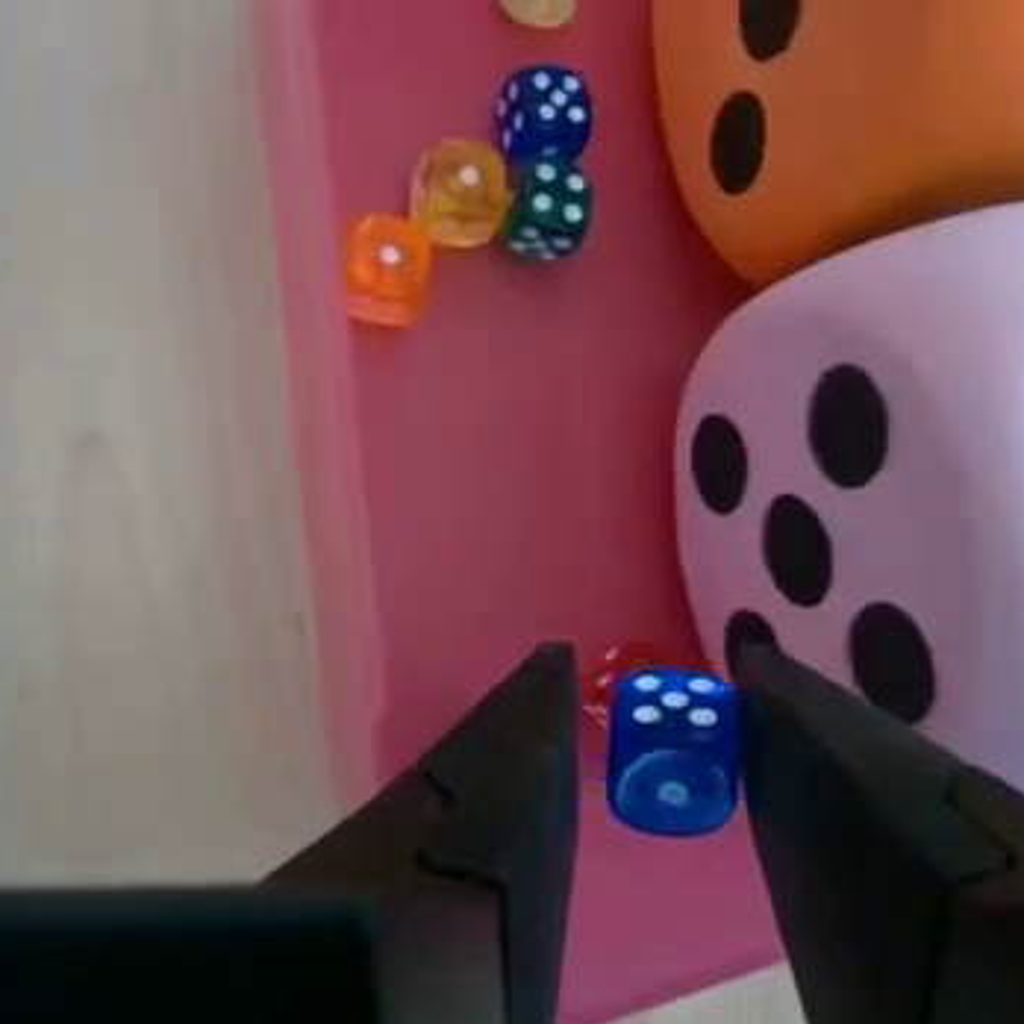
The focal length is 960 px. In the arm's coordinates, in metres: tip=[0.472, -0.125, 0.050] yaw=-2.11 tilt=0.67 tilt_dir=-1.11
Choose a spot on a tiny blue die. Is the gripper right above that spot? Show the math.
Tiny blue die: pixel (672, 748)
Where the gripper would land: (668, 690)
Offset right in the image ≈ -0.004 m
Offset up in the image ≈ -0.007 m
Image right, in the arm's axes = (cos(yaw), sin(yaw)) = (cos(-2.11), sin(-2.11)) = (-0.513, -0.858)
Image up, in the arm's axes = (-sin(yaw), cos(yaw)) = (0.858, -0.513)
Move = offset right * image right + offset up * image up = -0.004 * (-0.513, -0.858) + (-0.007) * (0.858, -0.513) = (-0.004, 0.007) m
Target = tip + move = (0.472, -0.125) + (-0.004, 0.007) = (0.468, -0.118) m
Distance to move = sqrt((-0.004)^2 + 0.007^2) = 0.008 m
Lined up (within 0.02 m)? 0.008 < 0.02, so yes
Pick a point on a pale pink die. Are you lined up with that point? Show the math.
Pale pink die: pixel (1010, 501)
Where the gripper would land: (668, 690)
Offset right in the image ≈ 0.041 m
Offset up in the image ≈ 0.022 m
Image right, in the arm's axes = (cos(yaw), sin(yaw)) = (cos(-2.11), sin(-2.11)) = (-0.513, -0.858)
Image up, in the arm's axes = (-sin(yaw), cos(yaw)) = (0.858, -0.513)
Move = offset right * image right + offset up * image up = 0.041 * (-0.513, -0.858) + 0.022 * (0.858, -0.513) = (-0.002, -0.046) m
Target = tip + move = (0.472, -0.125) + (-0.002, -0.046) = (0.470, -0.171) m
Distance to move = sqrt((-0.002)^2 + (-0.046)^2) = 0.046 m
Lined up (within 0.02 m)? 0.046 >= 0.02, so no
